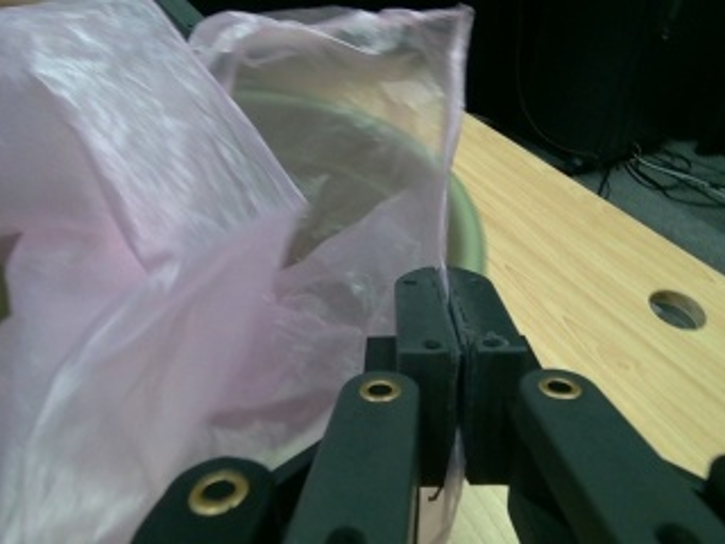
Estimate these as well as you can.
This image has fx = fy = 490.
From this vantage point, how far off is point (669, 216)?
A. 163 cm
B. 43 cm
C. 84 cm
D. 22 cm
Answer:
A
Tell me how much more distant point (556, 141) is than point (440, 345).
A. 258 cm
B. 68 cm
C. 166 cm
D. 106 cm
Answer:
C
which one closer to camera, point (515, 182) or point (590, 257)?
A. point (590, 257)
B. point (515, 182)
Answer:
A
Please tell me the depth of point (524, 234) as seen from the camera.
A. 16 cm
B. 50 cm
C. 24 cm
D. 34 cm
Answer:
B
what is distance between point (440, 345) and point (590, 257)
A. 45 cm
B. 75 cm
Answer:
A
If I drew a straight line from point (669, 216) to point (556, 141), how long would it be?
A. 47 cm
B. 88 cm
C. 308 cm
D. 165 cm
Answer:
A
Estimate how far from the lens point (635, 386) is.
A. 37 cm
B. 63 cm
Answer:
A
